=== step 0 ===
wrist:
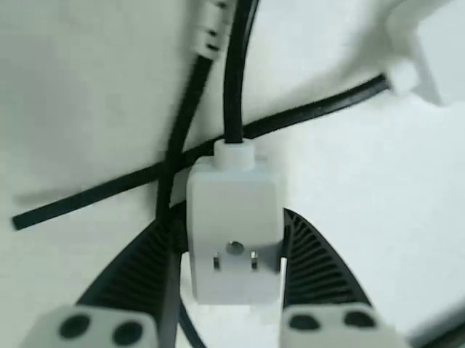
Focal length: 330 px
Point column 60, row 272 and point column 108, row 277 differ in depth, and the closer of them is point column 108, row 277.
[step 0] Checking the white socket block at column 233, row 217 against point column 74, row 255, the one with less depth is the white socket block at column 233, row 217.
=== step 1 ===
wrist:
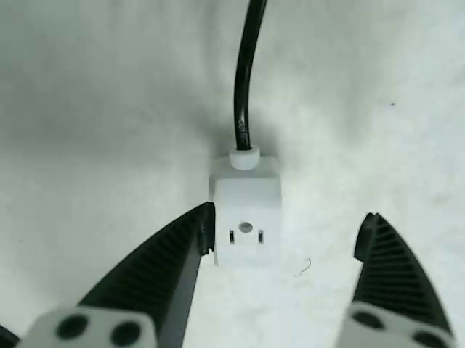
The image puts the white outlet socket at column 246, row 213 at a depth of 13 centimetres.
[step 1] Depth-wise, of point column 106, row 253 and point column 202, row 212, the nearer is point column 202, row 212.
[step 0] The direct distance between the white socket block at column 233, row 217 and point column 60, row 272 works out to 8 centimetres.
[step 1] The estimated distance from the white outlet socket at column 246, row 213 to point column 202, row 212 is 2 centimetres.
